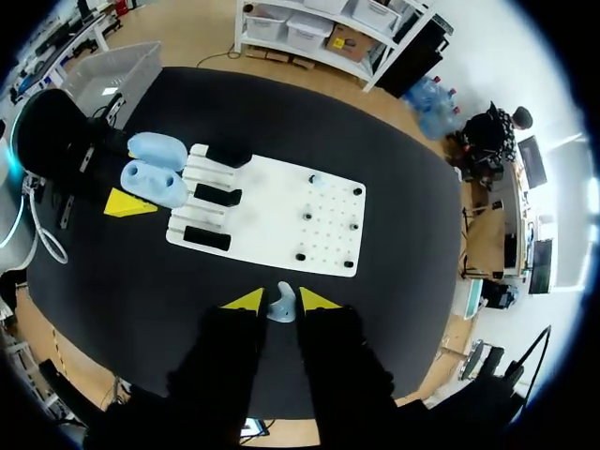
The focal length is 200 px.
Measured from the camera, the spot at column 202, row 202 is 26.5 centimeters away.
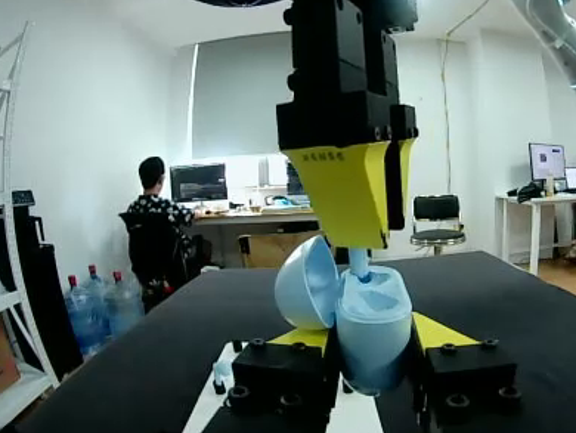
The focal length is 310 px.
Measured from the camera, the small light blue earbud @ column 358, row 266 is 10.4 centimeters away.
